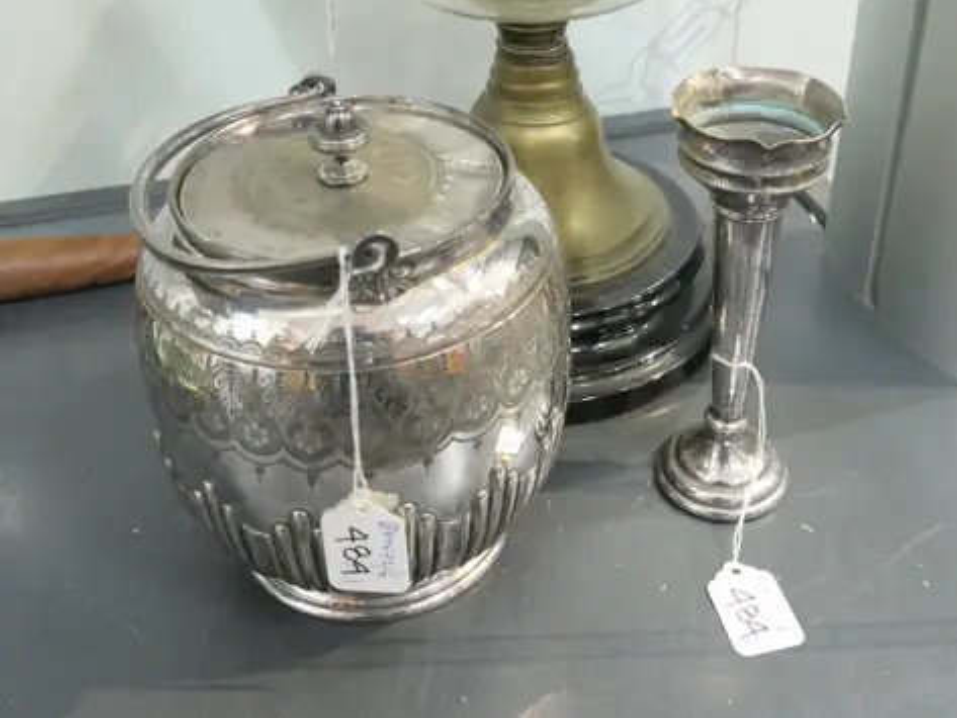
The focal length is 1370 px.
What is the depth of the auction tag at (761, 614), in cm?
47.8
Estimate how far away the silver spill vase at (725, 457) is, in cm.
49.1
